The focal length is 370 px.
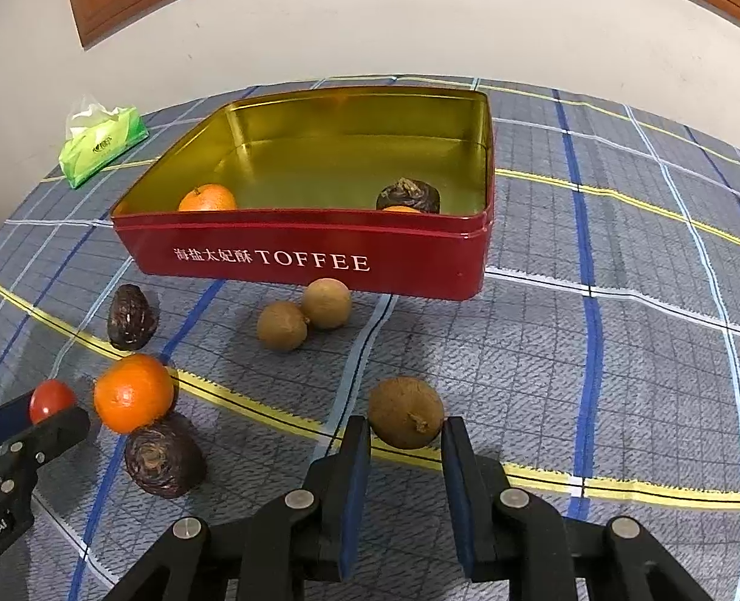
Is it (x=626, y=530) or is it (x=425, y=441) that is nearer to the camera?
(x=626, y=530)

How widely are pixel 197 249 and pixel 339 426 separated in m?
0.130

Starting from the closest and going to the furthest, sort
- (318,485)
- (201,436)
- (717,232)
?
(318,485)
(201,436)
(717,232)

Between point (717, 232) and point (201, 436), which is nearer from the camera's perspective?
point (201, 436)

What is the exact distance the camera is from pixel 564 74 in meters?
0.468

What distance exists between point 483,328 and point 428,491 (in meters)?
0.081

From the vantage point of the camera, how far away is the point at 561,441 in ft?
0.435

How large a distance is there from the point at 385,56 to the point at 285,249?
52.7cm

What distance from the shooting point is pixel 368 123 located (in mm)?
302

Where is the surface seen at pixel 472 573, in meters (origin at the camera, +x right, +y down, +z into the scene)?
(0.019, 0.053, 0.056)

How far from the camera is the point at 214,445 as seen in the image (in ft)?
0.490

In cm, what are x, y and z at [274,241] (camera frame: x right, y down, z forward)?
(-4.8, -3.0, 18.1)

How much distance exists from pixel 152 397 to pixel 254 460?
5.4 centimetres

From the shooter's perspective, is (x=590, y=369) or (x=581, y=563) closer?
(x=581, y=563)

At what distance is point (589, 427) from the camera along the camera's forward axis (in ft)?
0.439

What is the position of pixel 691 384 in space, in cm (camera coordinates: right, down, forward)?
(16.3, 3.9, 13.5)

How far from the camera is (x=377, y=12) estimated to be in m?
0.477

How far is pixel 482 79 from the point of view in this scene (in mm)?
422

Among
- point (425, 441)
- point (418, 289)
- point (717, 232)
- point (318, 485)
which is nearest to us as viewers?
point (318, 485)

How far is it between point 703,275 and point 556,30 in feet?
1.561

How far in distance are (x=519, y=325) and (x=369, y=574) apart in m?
0.131

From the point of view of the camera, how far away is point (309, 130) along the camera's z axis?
31.7 cm

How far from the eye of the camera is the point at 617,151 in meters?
0.287
